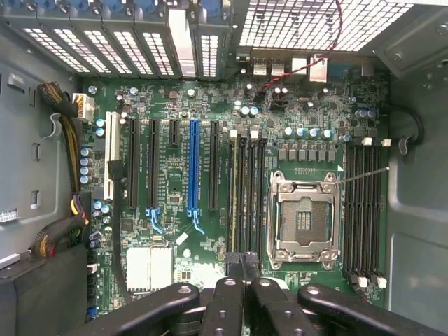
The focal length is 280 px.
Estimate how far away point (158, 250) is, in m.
0.276
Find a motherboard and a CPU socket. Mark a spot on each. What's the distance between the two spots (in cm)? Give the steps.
Motherboard: pixel (235, 162), depth ~ 28.3 cm
CPU socket: pixel (304, 209), depth ~ 28.7 cm
Difference across the image ~ 8.7 cm
Depth difference = 28.7 - 28.3 = 0.4 cm
Distance = sqrt(difference across the image**2 + depth difference**2) = sqrt(8.7**2 + 0.4**2) = 8.7 cm
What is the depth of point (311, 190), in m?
0.286
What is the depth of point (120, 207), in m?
0.281
